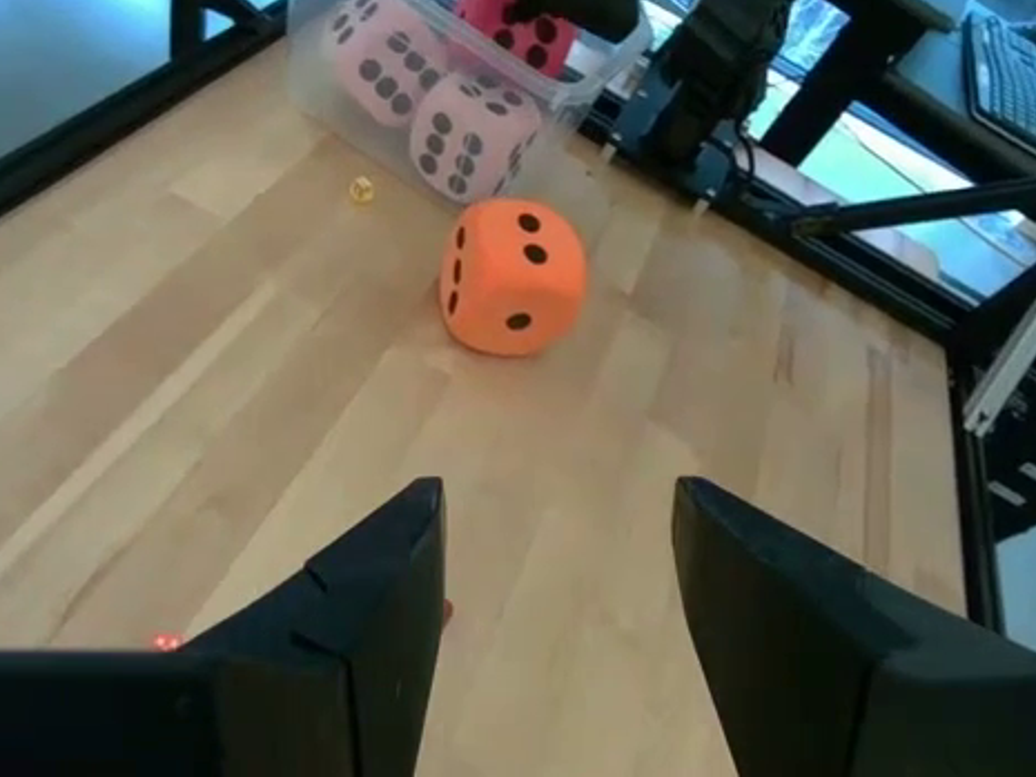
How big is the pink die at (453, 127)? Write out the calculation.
True size ≈ 8.7 cm
Opposite edges: (418, 109), (520, 163)
Apparent size = sqrt((520 - 418)^2 + (163 - 109)^2) = 115 px
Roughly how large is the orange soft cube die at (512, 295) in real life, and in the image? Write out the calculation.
True size ≈ 10.4 cm
Opposite edges: (512, 199), (512, 355)
Apparent size = 355 - 199 = 156 px
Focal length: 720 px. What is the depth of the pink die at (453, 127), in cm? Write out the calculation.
Depth = focal length * true size / apparent size = 720 * 8.7 / 115 = 54.5 cm
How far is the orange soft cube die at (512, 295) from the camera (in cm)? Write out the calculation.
Depth = focal length * true size / apparent size = 720 * 10.4 / 156 = 48.0 cm
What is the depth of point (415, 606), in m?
0.082
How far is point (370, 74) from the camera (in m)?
0.543
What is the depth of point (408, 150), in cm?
56.7
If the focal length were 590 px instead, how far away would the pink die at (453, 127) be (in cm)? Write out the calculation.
Depth = focal length * true size / apparent size = 590 * 8.7 / 115 = 44.6 cm
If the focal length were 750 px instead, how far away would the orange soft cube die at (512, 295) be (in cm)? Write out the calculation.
Depth = focal length * true size / apparent size = 750 * 10.4 / 156 = 50.0 cm
